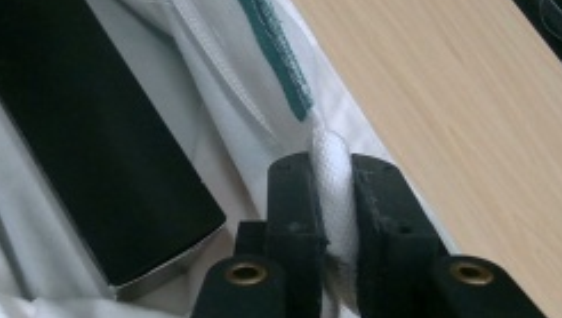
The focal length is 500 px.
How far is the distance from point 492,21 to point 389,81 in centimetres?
14.1

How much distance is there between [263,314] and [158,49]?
23.8 cm

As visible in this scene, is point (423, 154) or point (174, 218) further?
point (423, 154)

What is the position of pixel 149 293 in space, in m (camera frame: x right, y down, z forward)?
(-0.056, 0.058, 0.213)

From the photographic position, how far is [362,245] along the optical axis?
3.49 inches

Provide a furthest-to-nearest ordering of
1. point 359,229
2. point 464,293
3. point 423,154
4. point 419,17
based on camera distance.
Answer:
point 419,17, point 423,154, point 359,229, point 464,293

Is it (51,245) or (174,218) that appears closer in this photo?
(174,218)

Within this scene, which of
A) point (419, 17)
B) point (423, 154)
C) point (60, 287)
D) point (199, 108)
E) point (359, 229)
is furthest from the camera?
point (419, 17)

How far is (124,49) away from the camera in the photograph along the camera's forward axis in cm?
26.8

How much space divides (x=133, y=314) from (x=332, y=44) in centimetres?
21.2

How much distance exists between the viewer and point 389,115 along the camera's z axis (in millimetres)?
321

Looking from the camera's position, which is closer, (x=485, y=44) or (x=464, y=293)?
(x=464, y=293)

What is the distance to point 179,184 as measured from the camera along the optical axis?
7.34 inches

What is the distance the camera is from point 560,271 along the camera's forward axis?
1.047 feet

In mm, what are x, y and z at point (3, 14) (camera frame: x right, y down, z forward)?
(-107, -55, 192)

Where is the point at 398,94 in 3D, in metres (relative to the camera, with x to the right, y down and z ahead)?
(0.079, -0.043, 0.333)

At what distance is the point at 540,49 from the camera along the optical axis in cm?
41.9

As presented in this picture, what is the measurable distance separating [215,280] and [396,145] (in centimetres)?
25.8

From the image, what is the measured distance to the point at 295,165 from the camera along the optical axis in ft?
0.323

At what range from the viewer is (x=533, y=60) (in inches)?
16.06

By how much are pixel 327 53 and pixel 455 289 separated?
0.270 meters

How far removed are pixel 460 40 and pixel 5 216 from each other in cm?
33.0

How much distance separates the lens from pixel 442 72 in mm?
359
